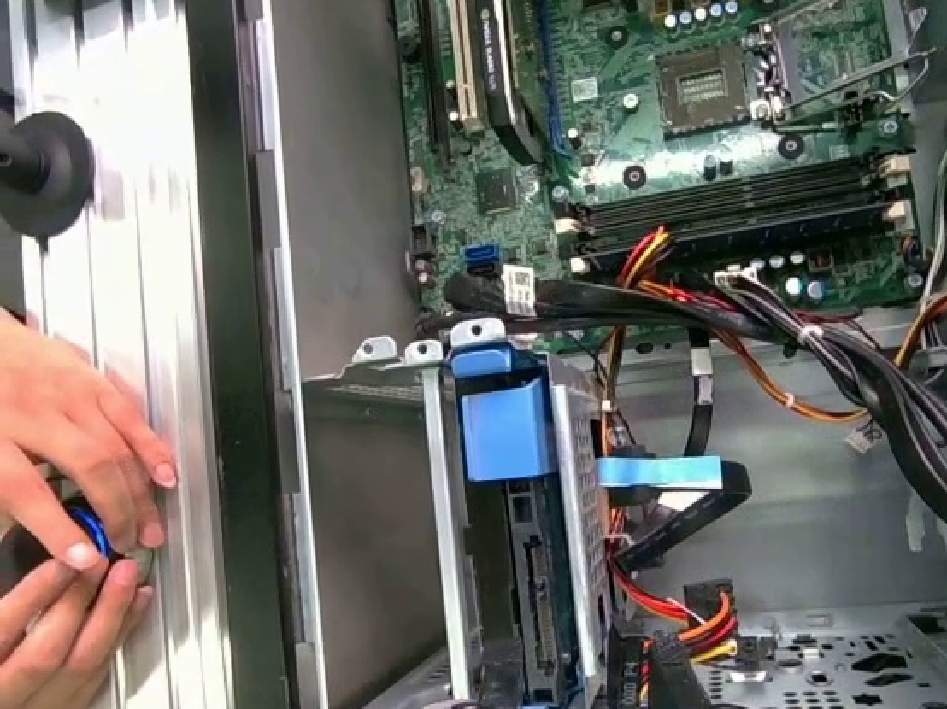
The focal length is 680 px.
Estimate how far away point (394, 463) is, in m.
0.313
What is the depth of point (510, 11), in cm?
28.4
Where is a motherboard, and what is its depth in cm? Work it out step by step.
Location: (583, 117)
Edges: (409, 148), (912, 146)
Size in pixels = √((912 - 409)² + (148 - 146)²) = 503 px
Real size ≈ 24.8 cm
Distance from the camera = focal length · real size / size in pixels = 680 · 24.8 / 503 = 33.5 cm
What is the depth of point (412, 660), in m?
0.295
